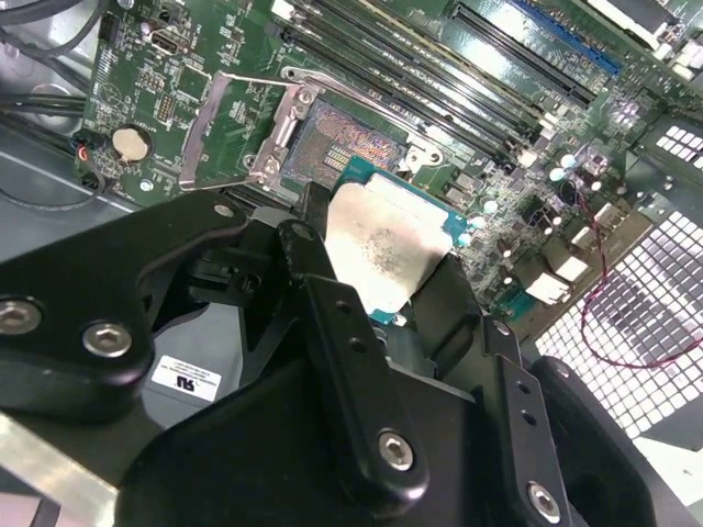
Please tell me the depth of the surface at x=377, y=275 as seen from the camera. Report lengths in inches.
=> 5.9in
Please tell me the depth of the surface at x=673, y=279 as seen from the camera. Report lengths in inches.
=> 8.4in
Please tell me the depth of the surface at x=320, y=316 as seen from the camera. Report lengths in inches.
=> 3.2in
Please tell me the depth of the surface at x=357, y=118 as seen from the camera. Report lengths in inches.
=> 9.6in
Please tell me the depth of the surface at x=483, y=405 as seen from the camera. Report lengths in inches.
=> 3.6in
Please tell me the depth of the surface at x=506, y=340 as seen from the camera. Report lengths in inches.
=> 4.5in
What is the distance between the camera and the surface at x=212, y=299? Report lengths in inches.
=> 4.0in
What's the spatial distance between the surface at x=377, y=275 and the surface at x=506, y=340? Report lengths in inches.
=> 2.0in
